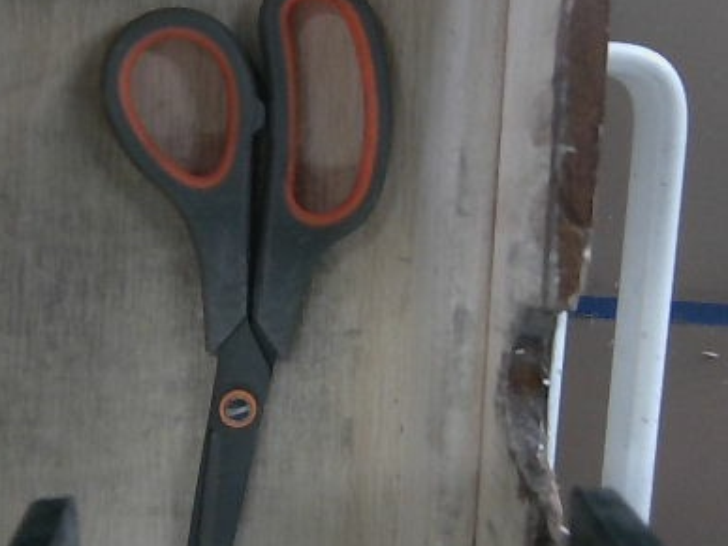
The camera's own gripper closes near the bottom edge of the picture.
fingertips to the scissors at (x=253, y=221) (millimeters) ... 94
